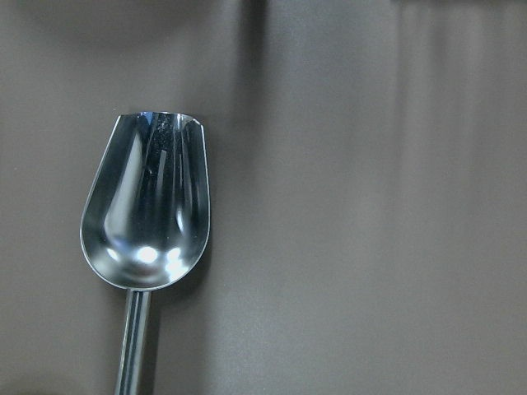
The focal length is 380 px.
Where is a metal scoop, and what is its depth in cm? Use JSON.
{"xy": [145, 224], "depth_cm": 30.0}
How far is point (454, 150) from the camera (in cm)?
33.5
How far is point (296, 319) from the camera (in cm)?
33.3
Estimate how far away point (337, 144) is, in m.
0.332
